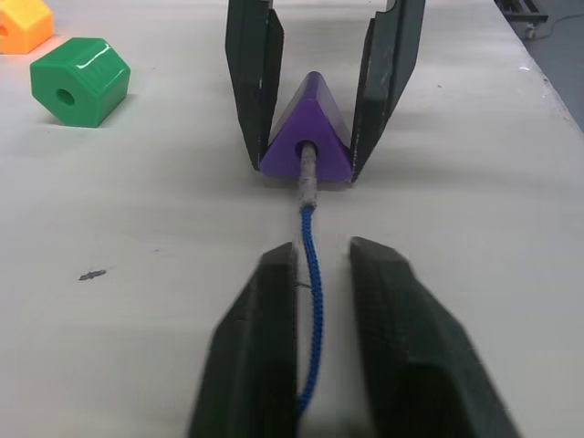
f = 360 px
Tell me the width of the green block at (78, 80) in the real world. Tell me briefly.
From the image, the width of the green block at (78, 80) is estimated at 4.0 centimetres.
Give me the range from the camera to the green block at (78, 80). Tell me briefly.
The z-distance from the camera to the green block at (78, 80) is 14.5 centimetres.
